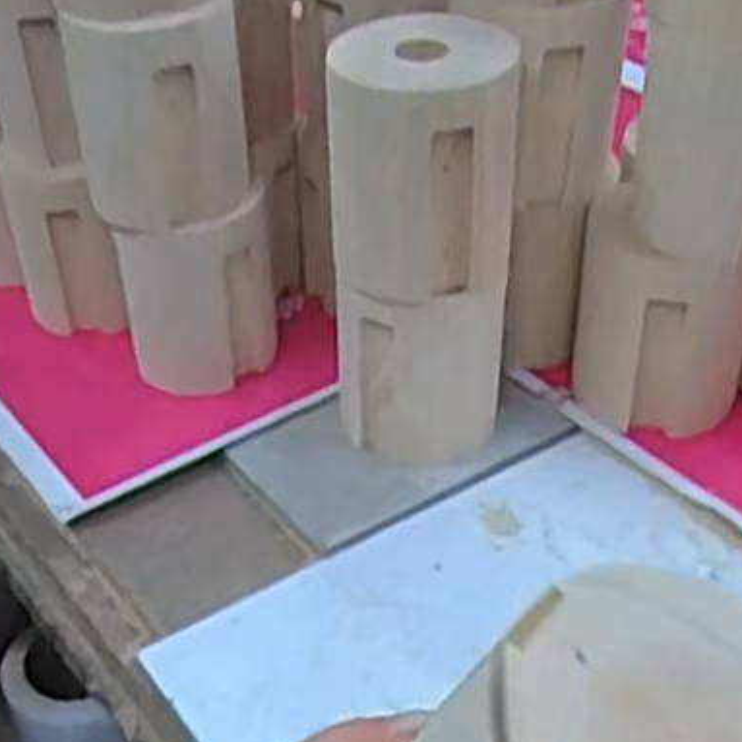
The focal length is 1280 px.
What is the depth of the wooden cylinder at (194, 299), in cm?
68.3
